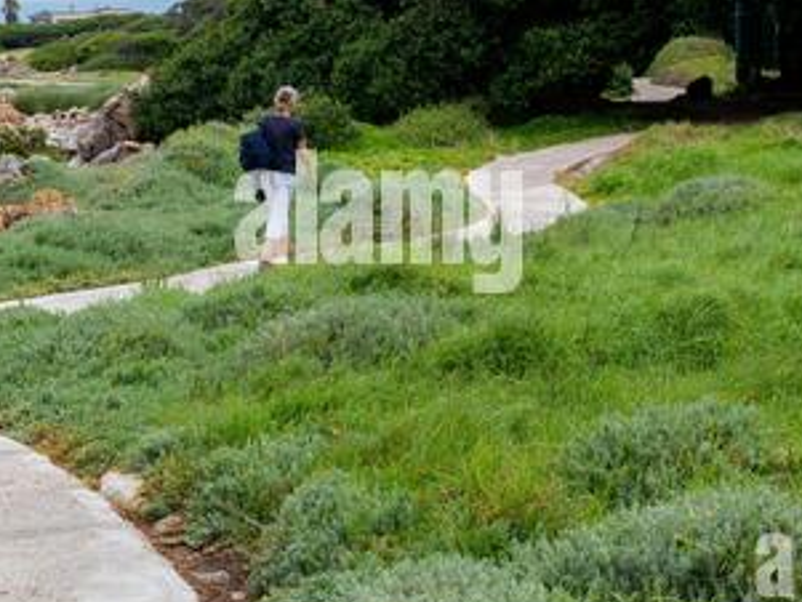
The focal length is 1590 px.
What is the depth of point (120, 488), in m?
7.738
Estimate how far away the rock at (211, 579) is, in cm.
662.5
